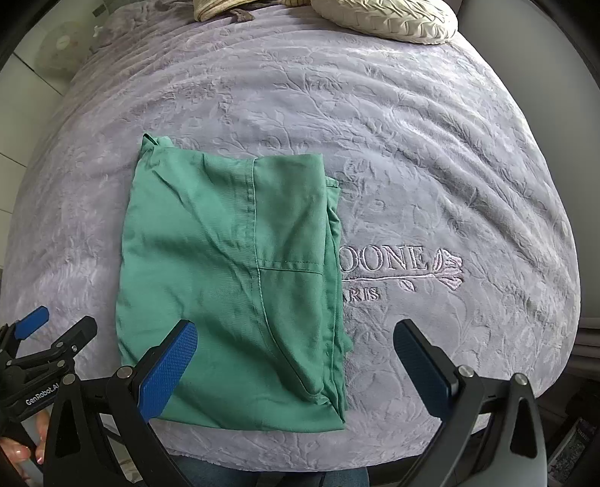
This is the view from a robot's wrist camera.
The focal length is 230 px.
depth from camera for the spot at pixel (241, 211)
23.0 cm
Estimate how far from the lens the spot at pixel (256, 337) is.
19.0 cm
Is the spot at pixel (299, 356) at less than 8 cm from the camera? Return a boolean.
false
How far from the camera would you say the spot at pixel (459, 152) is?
28.1 cm
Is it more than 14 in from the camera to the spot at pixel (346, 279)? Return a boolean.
false
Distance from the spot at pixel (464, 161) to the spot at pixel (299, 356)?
35.1 cm
